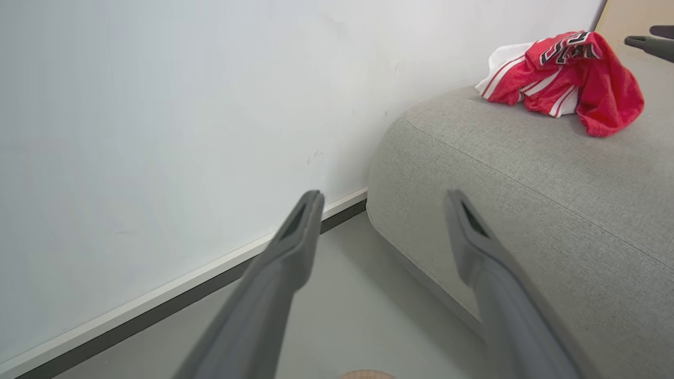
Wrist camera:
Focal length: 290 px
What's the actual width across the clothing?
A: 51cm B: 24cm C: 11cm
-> C: 11cm
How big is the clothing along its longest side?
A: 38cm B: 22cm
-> B: 22cm
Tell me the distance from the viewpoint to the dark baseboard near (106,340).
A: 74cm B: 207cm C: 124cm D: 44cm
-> D: 44cm
